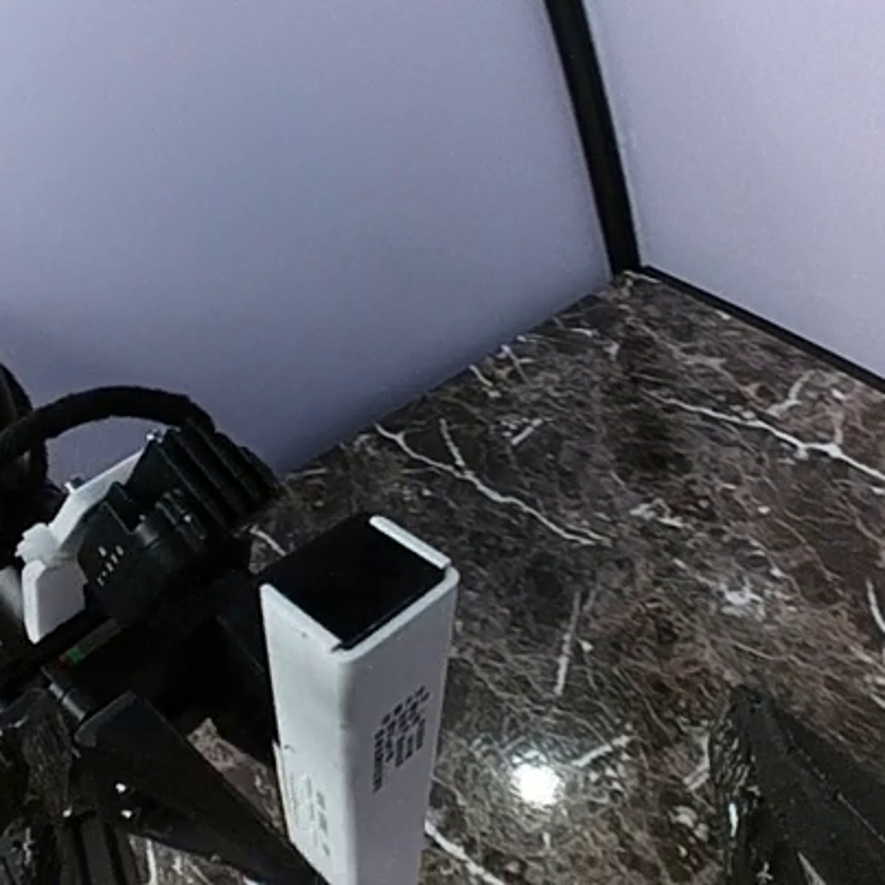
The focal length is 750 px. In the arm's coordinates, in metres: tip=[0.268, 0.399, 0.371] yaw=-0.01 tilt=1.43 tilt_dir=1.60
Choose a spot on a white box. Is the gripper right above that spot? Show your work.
White box: pixel (355, 713)
Going straight down, the gripper lands: below the image
Gap right in the image ≈ -0.013 m
Gap up in the image ≈ 0.020 m
Image right, in the arm's axes = (cos(yaw), sin(yaw)) = (cos(-0.01), sin(-0.01)) = (1.000, -0.010)
Image up, in the arm's axes = (-sin(yaw), cos(yaw)) = (0.010, 1.000)
Move = gap right × image right + gap up × image up = -0.013 × (1.000, -0.010) + 0.020 × (0.010, 1.000) = (-0.013, 0.020) m
New position = tip + move = (0.268, 0.399) + (-0.013, 0.020) = (0.255, 0.419) m
Distance to move = √((-0.013)² + 0.020²) = 0.024 m
Lined up (within 0.02 m)? 0.024 ≥ 0.02, so no
